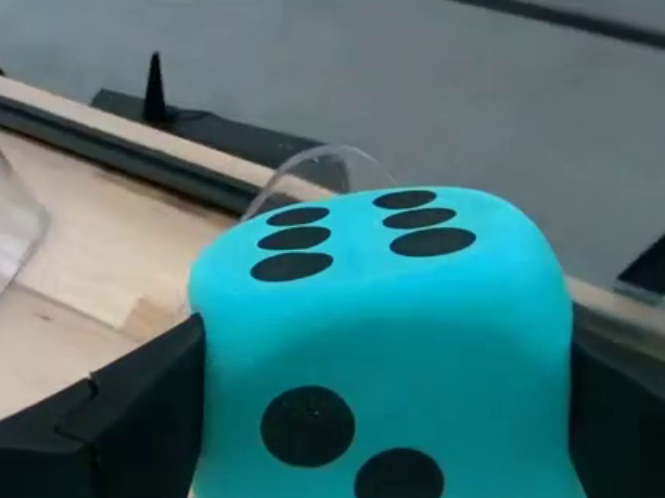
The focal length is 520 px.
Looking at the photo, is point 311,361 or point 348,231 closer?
point 311,361

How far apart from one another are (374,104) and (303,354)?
1.49m

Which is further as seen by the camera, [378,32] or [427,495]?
[378,32]

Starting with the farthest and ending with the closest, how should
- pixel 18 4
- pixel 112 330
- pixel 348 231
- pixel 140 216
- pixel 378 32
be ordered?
pixel 18 4, pixel 378 32, pixel 140 216, pixel 112 330, pixel 348 231

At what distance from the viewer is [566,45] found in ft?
5.23

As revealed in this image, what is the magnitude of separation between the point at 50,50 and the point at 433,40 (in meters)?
1.24

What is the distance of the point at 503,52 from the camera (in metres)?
1.60

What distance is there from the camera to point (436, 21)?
167.6cm

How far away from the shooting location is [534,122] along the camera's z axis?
145.7 cm

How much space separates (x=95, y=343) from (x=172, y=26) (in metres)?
1.67

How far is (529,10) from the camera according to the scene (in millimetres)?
1678

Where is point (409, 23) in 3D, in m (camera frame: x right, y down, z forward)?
(0.247, -0.727, 1.679)

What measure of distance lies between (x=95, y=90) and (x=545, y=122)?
1.33m

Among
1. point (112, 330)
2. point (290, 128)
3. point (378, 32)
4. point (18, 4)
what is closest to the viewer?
point (112, 330)

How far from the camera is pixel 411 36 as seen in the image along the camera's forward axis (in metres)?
1.65

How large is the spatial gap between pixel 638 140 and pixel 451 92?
52.3 cm

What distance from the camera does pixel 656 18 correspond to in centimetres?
163.8

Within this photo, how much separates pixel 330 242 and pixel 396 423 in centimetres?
3.9

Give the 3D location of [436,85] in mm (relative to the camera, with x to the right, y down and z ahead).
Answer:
(306, -481, 1539)

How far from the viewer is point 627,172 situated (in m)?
1.36

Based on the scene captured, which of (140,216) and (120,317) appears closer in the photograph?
(120,317)

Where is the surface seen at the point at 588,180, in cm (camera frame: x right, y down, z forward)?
(66.5, -17.9, 135.4)

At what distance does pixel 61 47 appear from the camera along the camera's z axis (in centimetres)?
170.0
